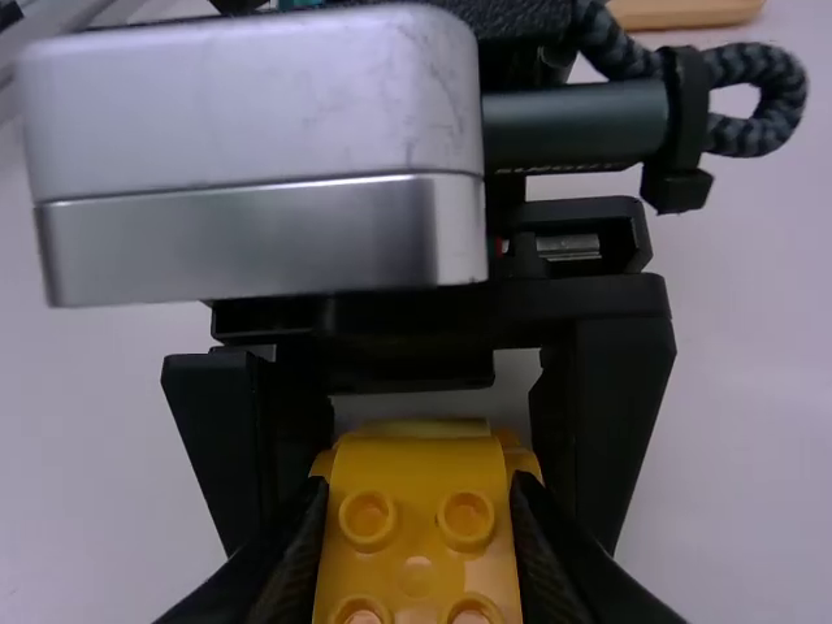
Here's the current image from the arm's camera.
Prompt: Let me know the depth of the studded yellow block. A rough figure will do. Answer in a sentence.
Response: The estimated depth of the studded yellow block from the camera is 85 mm.

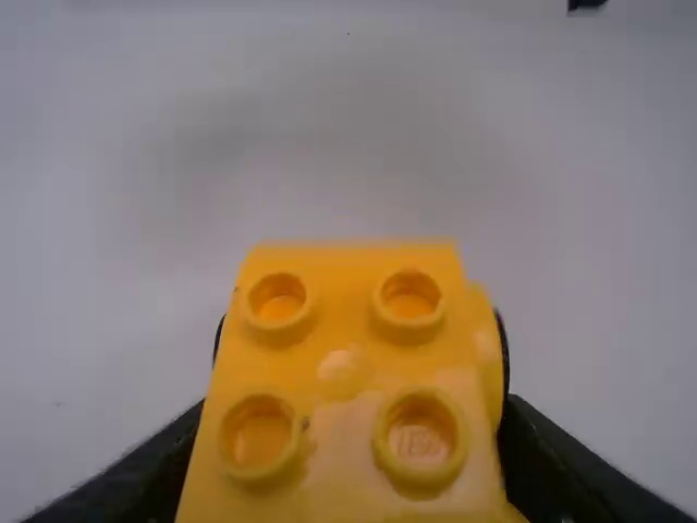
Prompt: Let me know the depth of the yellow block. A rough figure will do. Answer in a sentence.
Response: The estimated depth of the yellow block from the camera is 54 mm.

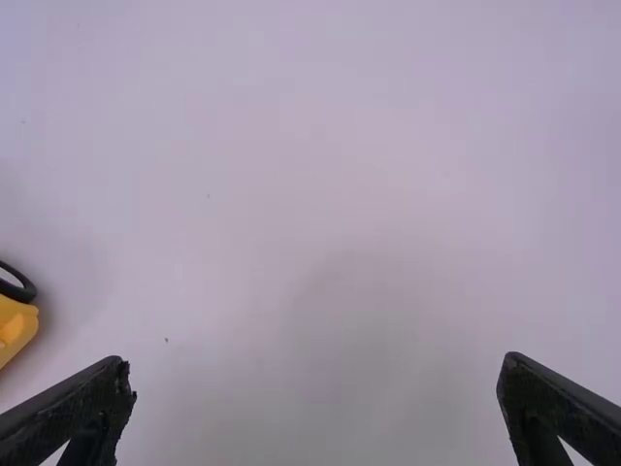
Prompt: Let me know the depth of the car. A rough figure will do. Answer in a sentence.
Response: The estimated depth of the car from the camera is 137 mm.

